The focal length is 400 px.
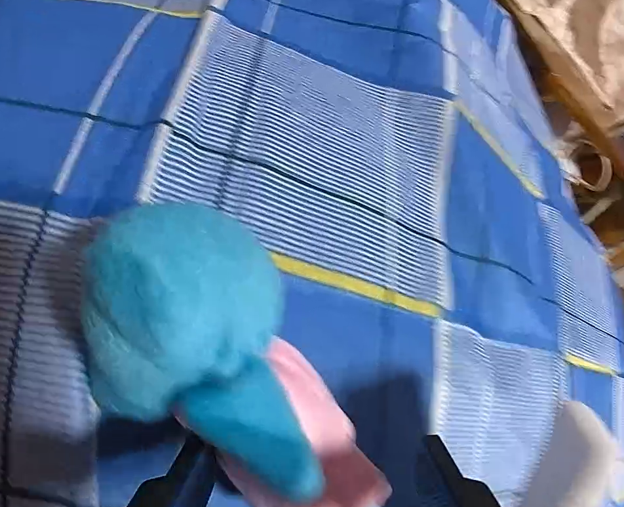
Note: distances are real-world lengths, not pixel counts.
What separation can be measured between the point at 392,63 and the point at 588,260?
1.104 feet

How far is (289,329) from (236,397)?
77 mm

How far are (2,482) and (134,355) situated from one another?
0.08m

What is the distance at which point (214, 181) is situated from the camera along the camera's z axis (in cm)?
18.0

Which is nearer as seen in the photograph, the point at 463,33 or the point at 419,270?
the point at 419,270

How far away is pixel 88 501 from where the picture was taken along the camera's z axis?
4.16 inches

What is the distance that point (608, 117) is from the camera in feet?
2.78

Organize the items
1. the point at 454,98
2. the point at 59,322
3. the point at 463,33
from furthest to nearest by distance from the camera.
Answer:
the point at 463,33, the point at 454,98, the point at 59,322

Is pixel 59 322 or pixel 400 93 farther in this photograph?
pixel 400 93

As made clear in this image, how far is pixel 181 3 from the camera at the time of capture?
21.8cm

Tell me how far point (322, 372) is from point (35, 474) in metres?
0.13

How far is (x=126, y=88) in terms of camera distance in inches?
6.79

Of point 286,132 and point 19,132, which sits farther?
point 286,132

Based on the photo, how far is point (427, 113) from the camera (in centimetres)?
26.7

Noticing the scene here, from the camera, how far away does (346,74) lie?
263 millimetres

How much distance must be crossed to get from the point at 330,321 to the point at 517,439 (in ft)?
0.56

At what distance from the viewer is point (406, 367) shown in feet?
0.67

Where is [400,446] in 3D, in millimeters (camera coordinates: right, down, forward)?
(46, 97, 185)

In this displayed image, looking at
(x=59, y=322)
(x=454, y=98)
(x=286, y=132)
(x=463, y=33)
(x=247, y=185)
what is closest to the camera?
(x=59, y=322)

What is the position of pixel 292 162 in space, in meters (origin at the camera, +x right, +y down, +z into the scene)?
(-0.010, -0.048, 0.209)

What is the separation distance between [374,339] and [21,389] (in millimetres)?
161

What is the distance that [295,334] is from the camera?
6.93 inches

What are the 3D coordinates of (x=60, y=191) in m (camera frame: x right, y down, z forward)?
(-0.101, -0.030, 0.140)
